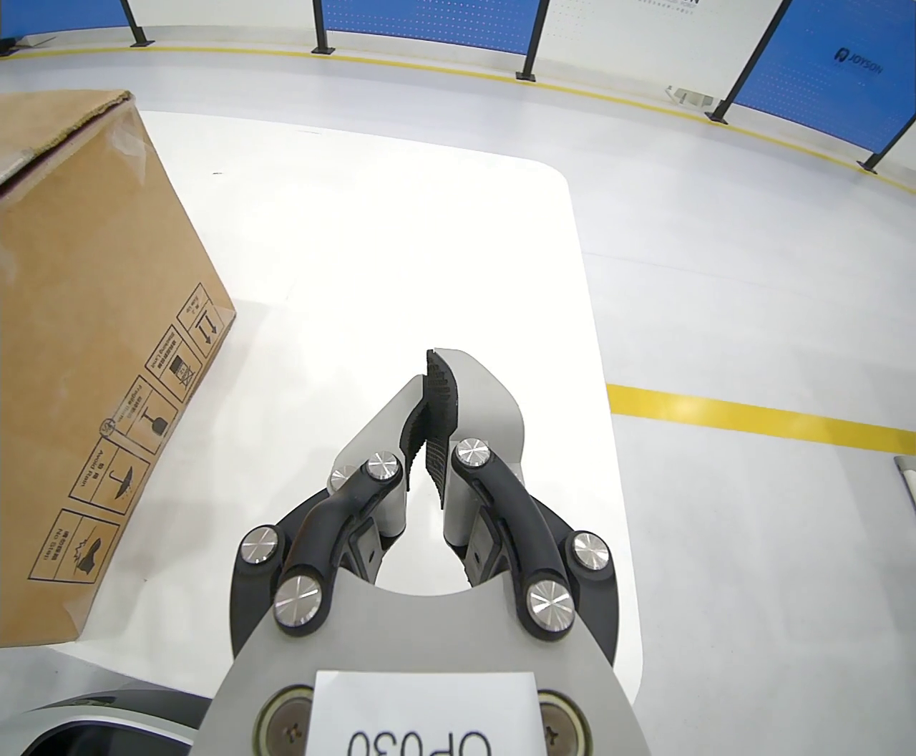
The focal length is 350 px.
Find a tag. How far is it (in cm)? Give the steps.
Position in the image: (425, 716)
Edges: (311, 713), (539, 713)
Size in pixels = 539 − 311 = 228 px
Actual size ≈ 3.3 cm
Distance from the camera = focal length × actual size ÷ size in pixels = 350 × 3.3 ÷ 228 = 5.1 cm
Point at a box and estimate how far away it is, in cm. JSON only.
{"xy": [86, 287], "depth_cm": 16.0}
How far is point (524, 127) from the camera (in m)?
1.837
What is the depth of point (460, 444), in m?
0.087
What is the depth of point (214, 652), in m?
0.176
